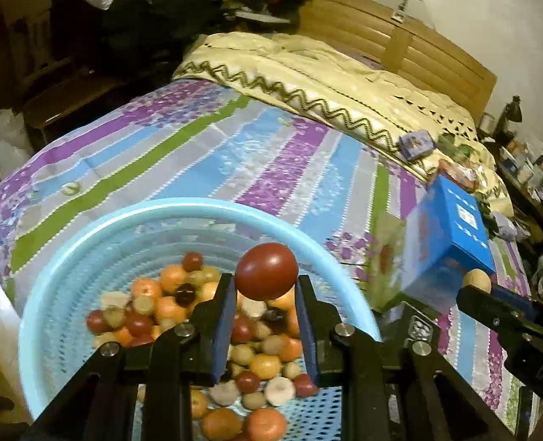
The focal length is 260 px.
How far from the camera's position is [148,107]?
2.012 feet

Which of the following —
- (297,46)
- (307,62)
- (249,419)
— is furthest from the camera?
(297,46)

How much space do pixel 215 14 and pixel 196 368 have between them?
4.837 ft

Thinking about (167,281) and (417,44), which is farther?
(417,44)

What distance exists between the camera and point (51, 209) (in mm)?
316

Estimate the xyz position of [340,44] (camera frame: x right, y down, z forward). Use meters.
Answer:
(0.463, -1.164, 1.362)

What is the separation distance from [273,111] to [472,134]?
114.7 centimetres

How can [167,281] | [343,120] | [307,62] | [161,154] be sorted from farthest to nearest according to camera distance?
[307,62] → [343,120] → [161,154] → [167,281]

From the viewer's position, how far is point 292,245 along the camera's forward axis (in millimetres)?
299

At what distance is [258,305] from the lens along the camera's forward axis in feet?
0.95

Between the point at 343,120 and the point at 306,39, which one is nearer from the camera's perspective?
the point at 343,120

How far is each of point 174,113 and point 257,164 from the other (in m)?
0.28

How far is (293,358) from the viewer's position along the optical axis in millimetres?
271

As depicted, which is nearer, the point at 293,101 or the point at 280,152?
the point at 280,152

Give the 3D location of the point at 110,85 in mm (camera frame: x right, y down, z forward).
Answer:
(-673, -565, 807)

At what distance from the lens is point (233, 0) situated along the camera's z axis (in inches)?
39.15

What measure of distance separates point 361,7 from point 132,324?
191.9 cm

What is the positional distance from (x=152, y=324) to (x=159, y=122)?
494mm

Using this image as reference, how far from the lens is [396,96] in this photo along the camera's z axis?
1.04 m

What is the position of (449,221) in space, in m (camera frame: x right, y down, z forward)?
(0.209, 0.002, 0.249)

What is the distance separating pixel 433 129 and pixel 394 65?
785mm

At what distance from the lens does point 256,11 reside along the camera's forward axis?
1.17 m

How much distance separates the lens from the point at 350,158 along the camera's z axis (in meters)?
0.65
